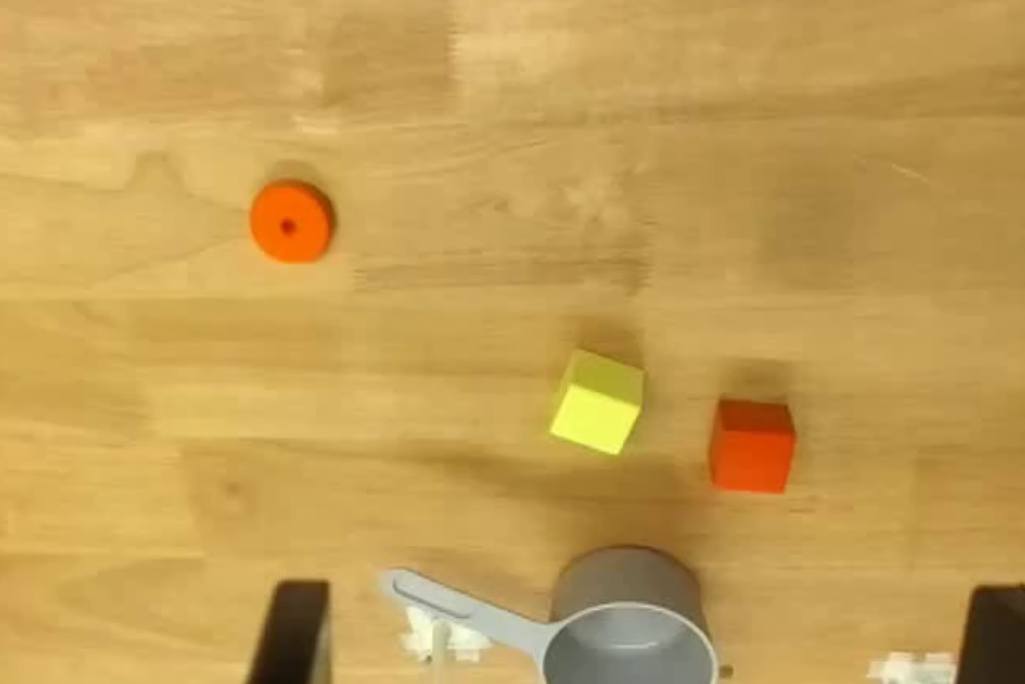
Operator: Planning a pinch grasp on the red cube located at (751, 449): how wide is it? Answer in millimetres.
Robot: Roughly 37 mm
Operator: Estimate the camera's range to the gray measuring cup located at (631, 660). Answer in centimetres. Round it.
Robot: Roughly 62 cm
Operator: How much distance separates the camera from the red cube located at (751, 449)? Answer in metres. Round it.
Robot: Roughly 0.53 m
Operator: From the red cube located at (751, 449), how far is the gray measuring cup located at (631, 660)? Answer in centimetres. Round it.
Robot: Roughly 15 cm
